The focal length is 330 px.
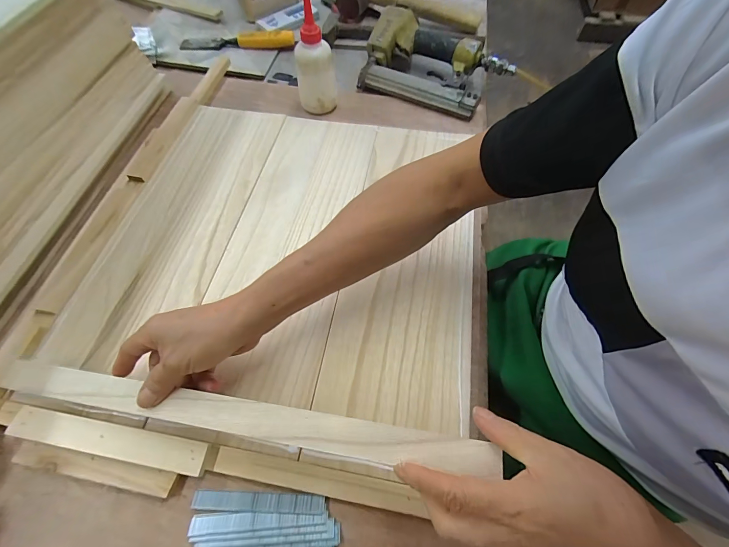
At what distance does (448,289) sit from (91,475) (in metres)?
0.39

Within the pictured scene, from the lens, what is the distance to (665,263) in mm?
190

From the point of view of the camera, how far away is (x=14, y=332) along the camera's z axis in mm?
364

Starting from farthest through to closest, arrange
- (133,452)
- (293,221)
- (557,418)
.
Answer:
(293,221) > (557,418) > (133,452)

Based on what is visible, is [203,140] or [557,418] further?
[203,140]

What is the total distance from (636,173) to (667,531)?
0.21m

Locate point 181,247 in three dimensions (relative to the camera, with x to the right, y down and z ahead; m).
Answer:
(-0.234, -0.033, 0.427)

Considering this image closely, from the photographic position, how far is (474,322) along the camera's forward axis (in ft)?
1.24

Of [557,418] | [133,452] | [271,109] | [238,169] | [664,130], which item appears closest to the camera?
[664,130]

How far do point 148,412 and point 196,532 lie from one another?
0.358 ft

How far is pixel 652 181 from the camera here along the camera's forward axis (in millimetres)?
197

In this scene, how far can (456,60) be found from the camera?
0.56 metres

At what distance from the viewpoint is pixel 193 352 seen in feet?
0.86

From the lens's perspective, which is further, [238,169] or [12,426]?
[238,169]

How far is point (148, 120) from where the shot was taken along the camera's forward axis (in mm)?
562

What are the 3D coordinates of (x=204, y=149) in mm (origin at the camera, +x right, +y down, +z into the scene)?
(-246, -190, 514)

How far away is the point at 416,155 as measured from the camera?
0.51 meters

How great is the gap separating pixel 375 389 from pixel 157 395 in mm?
194

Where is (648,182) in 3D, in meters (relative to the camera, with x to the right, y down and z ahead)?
(0.169, -0.054, 0.200)

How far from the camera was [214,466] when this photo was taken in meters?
0.30

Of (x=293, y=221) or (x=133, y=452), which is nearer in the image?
(x=133, y=452)

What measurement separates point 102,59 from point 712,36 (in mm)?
680

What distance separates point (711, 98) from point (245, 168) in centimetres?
47.9
